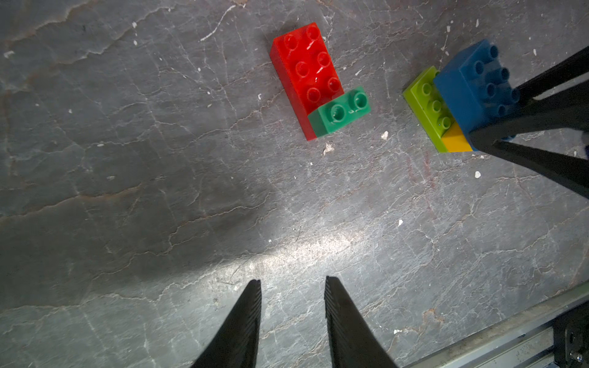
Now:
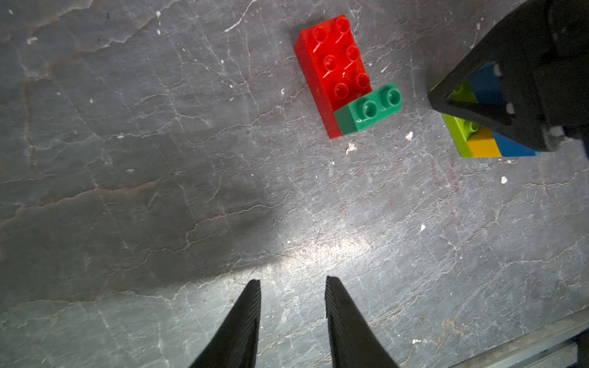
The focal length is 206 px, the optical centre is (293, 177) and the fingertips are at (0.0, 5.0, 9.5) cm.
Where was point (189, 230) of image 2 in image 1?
[171, 233]
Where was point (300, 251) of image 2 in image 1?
[282, 250]
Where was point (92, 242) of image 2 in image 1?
[75, 248]
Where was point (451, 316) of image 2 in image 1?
[430, 306]
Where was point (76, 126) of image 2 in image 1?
[55, 136]
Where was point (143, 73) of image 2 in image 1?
[121, 83]
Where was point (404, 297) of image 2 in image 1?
[384, 290]
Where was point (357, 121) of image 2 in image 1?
[327, 124]
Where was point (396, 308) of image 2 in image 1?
[377, 301]
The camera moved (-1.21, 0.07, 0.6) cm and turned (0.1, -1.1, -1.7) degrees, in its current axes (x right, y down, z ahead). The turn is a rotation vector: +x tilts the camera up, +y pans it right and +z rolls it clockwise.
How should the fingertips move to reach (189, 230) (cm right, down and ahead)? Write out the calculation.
Same point in image 1: (171, 233)
Lens distortion: small
Without the rotation = (171, 233) rotated by (-0.1, 1.1, 1.7) degrees = (175, 229)
Disparity in x = 175 - 189 = -14 px
Pixels from centre = 175 - 293 = -118 px
Depth = (focal length * move right - pixels from centre * move ahead) / disparity = (206 * (-1.21) - (-118) * 0.6) / (-14) = (-249.26 - (-70.8)) / (-14) = -178.46 / (-14) = 12.7 cm
Right of the camera ≈ -6.4 cm
Down from the camera ≈ 3.1 cm
From the fingertips = (right, down, depth) - fingertips = (-6.4, 3.1, 12.7) - (0.0, 5.0, 9.5) = (-6.4, -1.9, 3.2) cm
Between the fingers? no
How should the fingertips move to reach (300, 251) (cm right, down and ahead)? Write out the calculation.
Same point in image 1: (282, 250)
Lens distortion: small
Without the rotation = (282, 250) rotated by (-0.1, 1.1, 1.7) degrees = (284, 250)
Disparity in x = 284 - 300 = -16 px
Pixels from centre = 284 - 293 = -9 px
Depth = (focal length * move right - pixels from centre * move ahead) / disparity = (206 * (-1.21) - (-9) * 0.6) / (-16) = (-249.26 - (-5.4)) / (-16) = -243.86 / (-16) = 15.2 cm
Right of the camera ≈ 0.6 cm
Down from the camera ≈ 5.1 cm
From the fingertips = (right, down, depth) - fingertips = (0.6, 5.1, 15.2) - (0.0, 5.0, 9.5) = (0.6, 0.1, 5.7) cm
Between the fingers? no
